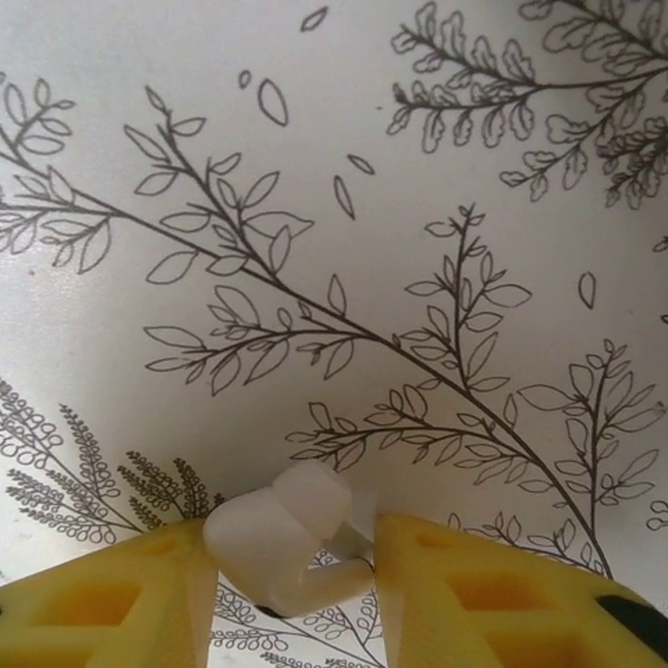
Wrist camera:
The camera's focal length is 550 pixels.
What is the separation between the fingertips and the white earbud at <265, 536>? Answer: 1.9 cm
